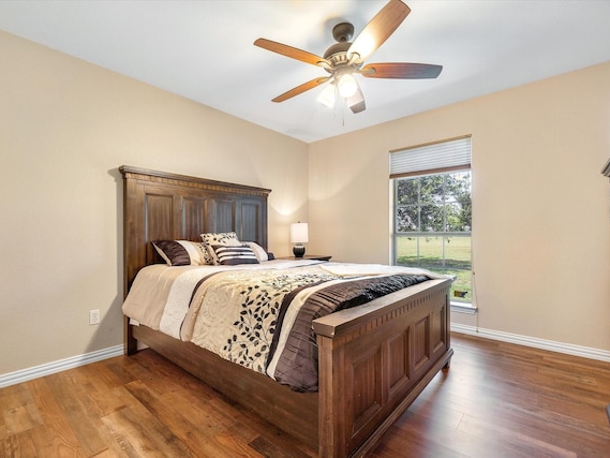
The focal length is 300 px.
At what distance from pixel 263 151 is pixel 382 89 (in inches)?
69.8

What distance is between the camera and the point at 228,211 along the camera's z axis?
3.54 metres

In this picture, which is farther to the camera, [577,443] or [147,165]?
[147,165]

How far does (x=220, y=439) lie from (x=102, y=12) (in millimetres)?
2768

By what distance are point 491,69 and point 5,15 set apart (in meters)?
3.81

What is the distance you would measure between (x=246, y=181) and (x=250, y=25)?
6.57 feet

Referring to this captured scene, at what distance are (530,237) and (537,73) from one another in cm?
152

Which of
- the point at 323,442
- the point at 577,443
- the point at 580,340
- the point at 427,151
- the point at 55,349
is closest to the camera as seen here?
the point at 323,442

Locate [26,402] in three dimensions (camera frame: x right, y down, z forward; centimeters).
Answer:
(-180, 112, 186)

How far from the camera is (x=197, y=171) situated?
11.0 ft

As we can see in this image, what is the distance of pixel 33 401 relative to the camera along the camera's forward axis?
1877 millimetres

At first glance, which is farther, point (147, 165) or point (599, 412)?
point (147, 165)

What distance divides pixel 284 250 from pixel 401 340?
111 inches

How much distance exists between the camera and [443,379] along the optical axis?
226 centimetres

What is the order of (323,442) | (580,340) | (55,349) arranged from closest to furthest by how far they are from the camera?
(323,442) < (55,349) < (580,340)

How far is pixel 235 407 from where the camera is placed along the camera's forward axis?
72.4 inches

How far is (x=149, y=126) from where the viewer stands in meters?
2.94

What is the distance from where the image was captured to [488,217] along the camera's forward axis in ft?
10.6

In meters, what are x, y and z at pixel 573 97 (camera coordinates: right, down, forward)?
(2.42, -1.19, 2.80)

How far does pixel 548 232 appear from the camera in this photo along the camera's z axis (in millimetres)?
2896

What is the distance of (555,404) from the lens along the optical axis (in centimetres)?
192

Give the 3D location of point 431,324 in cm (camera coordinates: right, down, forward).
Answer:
(89, 68, 215)

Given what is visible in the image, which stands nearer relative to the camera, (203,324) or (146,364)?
(203,324)
